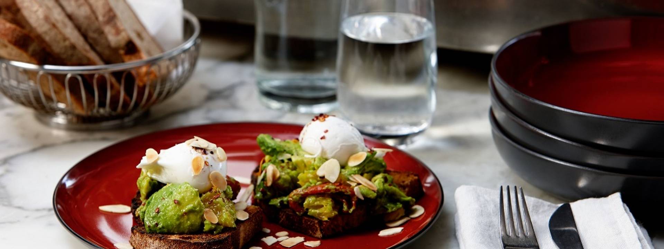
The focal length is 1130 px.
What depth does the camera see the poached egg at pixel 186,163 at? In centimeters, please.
The depth at the poached egg at pixel 186,163 is 75.2 cm.
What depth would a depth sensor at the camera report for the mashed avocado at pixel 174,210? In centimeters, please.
The mashed avocado at pixel 174,210 is at a depth of 72.4 cm.
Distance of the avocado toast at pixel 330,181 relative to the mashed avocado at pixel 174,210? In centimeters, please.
The segment joining the mashed avocado at pixel 174,210 and the avocado toast at pixel 330,181 has a length of 11.2 cm.
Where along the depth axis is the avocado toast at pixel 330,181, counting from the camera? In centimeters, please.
The distance from the camera to the avocado toast at pixel 330,181 is 77.1 cm.
